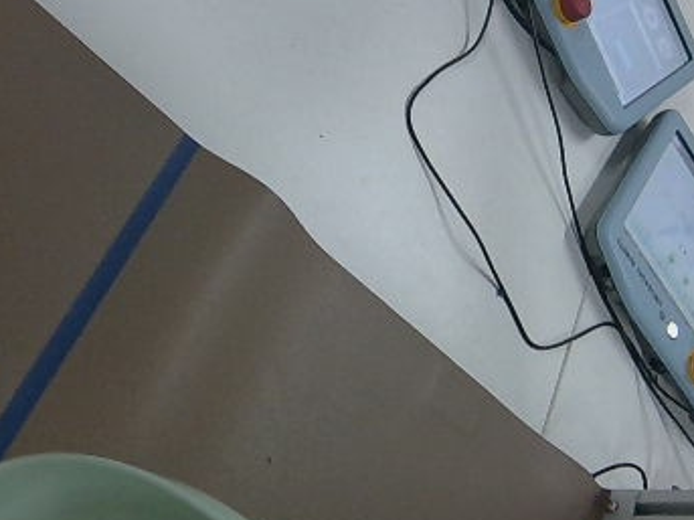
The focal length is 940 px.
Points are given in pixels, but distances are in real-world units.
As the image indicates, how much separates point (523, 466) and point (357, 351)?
0.474 ft

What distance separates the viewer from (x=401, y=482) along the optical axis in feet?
1.688

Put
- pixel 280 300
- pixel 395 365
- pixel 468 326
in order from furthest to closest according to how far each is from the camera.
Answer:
pixel 468 326 → pixel 395 365 → pixel 280 300

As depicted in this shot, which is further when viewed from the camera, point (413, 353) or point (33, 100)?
point (413, 353)

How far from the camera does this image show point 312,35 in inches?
26.77

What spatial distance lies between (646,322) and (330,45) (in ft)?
1.227

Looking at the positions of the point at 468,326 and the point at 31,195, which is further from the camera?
the point at 468,326

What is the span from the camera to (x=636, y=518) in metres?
0.592

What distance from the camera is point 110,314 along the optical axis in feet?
1.391

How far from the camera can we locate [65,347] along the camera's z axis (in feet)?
1.340

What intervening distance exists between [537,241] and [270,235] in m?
0.374

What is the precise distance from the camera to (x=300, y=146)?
25.73 inches

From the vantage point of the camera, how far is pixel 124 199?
440 millimetres

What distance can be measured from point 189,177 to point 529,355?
398mm

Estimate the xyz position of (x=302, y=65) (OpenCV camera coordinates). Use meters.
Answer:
(-0.032, -0.138, 0.669)

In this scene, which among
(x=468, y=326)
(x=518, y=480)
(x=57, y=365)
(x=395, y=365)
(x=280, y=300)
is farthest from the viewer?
(x=468, y=326)

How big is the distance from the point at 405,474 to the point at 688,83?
68.7 cm

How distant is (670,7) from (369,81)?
0.425 metres

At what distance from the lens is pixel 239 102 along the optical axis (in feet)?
2.058

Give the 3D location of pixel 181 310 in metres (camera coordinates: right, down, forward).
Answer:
(-0.079, 0.024, 0.447)

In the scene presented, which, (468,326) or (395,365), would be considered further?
(468,326)

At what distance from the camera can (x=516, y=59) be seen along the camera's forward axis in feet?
2.728

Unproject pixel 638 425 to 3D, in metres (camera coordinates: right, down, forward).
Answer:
(0.261, 0.149, 0.841)
